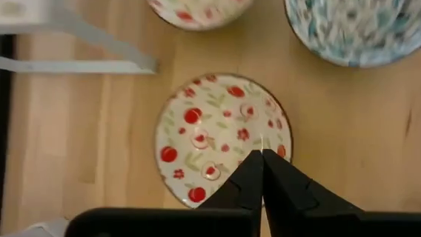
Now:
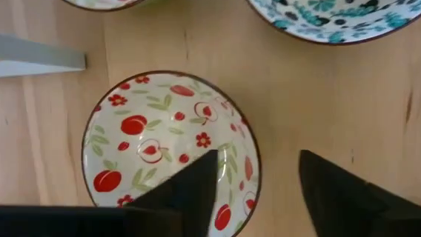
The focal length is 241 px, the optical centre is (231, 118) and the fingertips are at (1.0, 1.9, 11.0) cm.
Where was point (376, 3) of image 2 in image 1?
[383, 44]
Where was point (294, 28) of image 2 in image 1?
[324, 54]
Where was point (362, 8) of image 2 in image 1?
[373, 47]
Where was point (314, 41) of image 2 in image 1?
[338, 65]
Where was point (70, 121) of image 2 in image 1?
[133, 114]
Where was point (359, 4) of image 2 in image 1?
[371, 44]
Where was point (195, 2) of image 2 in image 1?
[249, 32]
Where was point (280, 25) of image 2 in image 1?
[314, 50]
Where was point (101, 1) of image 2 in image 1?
[185, 24]
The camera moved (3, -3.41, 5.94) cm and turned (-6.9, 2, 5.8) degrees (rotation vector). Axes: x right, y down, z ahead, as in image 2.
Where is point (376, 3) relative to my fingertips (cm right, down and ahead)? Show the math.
Match in image 1: (383, 44)
Lens distortion: small
With the camera's turn undone = (383, 44) rotated by (6.9, -2, -5.8) degrees = (369, -2)
Shift in x = 369 - 376 = -7 px, too small to triangulate
Estimated depth ≈ 17.1 cm
Right of the camera ≈ 10.4 cm
Down from the camera ≈ -8.3 cm
Offset = (right, down, depth) - fingertips = (10.4, -8.3, 17.1) - (1.0, 1.9, 11.0) = (9.4, -10.2, 6.1) cm
Between the fingers? no
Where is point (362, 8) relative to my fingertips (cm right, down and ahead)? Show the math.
Match in image 1: (373, 47)
Lens distortion: small
With the camera's turn undone = (373, 47) rotated by (6.9, -2, -5.8) degrees = (359, 2)
Shift in y = 2 - 8 = -6 px, too small to triangulate
Estimated depth ≈ 17.7 cm
Right of the camera = (x - centre x) × depth / focal length = (362 - 231) × 17.7 / 241 = 9.6 cm
Down from the camera = (y - centre y) × depth / focal length = (8 - 118) × 17.7 / 241 = -8.1 cm
Offset = (right, down, depth) - fingertips = (9.6, -8.1, 17.7) - (1.0, 1.9, 11.0) = (8.6, -10.0, 6.7) cm
Between the fingers? no
